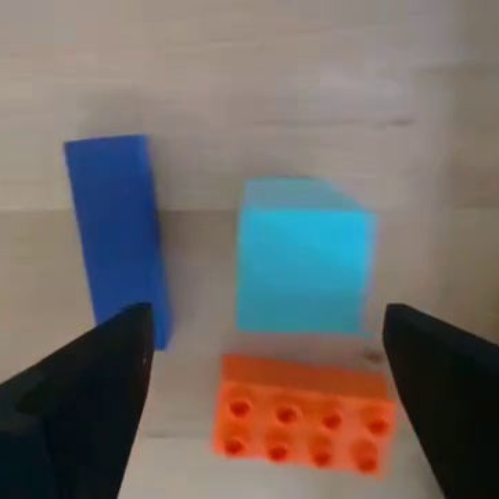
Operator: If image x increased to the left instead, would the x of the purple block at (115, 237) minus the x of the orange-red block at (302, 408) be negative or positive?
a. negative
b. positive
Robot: b
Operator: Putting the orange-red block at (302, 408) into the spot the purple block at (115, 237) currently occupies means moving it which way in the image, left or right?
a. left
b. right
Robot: a
